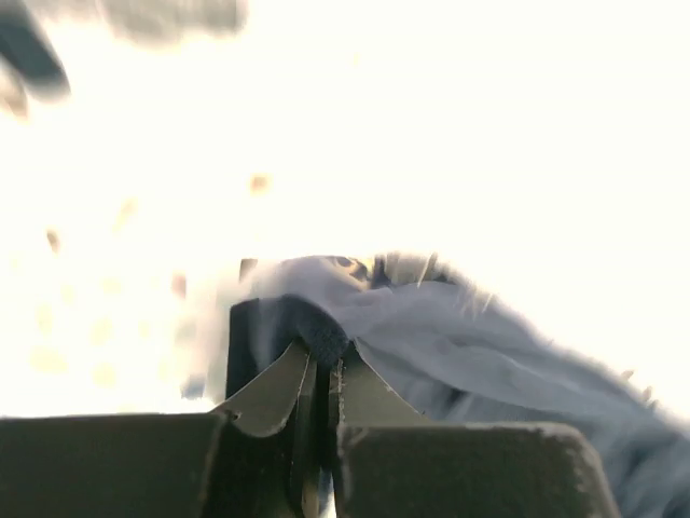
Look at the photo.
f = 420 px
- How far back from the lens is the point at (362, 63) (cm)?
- 29.0 centimetres
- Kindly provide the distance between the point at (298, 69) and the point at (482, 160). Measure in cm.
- 15.9 centimetres
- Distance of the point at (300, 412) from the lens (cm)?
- 7.6 centimetres
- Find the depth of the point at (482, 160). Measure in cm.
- 33.4 centimetres
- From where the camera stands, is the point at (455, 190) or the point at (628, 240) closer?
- The point at (455, 190)
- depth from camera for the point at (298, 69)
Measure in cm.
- 27.1 centimetres
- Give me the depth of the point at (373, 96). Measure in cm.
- 29.4 centimetres
